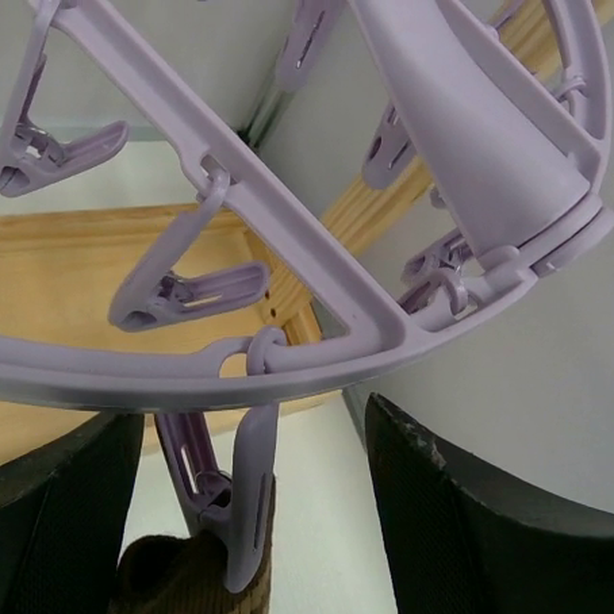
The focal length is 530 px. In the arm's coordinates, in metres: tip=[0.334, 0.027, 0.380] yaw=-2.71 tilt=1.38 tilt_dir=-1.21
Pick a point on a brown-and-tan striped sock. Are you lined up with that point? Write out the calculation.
Brown-and-tan striped sock: at (173, 602)
Going straight down, the gripper lands at: (251, 400)
Gap right in the image ~ -0.019 m
Gap up in the image ~ -0.051 m
Image right, in the arm's axes = (cos(yaw), sin(yaw)) = (cos(-2.71), sin(-2.71)) = (-0.908, -0.418)
Image up, in the arm's axes = (-sin(yaw), cos(yaw)) = (0.418, -0.908)
Move = gap right * image right + gap up * image up = -0.019 * (-0.908, -0.418) + (-0.051) * (0.418, -0.908) = (-0.004, 0.054) m
Target = tip + move = (0.334, 0.027) + (-0.004, 0.054) = (0.330, 0.081) m
Length of the move = sqrt((-0.004)**2 + 0.054**2) = 0.054 m
Lined up (within 0.02 m)? 0.054 >= 0.02, so no
